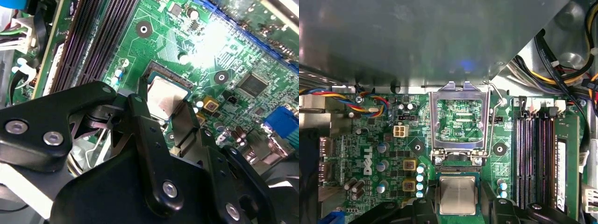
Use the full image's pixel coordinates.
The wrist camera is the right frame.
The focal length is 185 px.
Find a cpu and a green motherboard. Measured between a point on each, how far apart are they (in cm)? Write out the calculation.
Cpu: pixel (458, 196), depth: about 15.3 cm
Green motherboard: pixel (392, 139), depth: about 17.0 cm
Offset across the image: about 7.5 cm
Depth offset = 17.0 - 15.3 = 1.7 cm
Straight-line distance = sqrt(offset across the image^2 + depth offset^2) = sqrt(7.5^2 + 1.7^2) = 7.7 cm
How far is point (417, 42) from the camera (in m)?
0.077
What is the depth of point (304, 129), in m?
0.111
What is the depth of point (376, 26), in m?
0.063
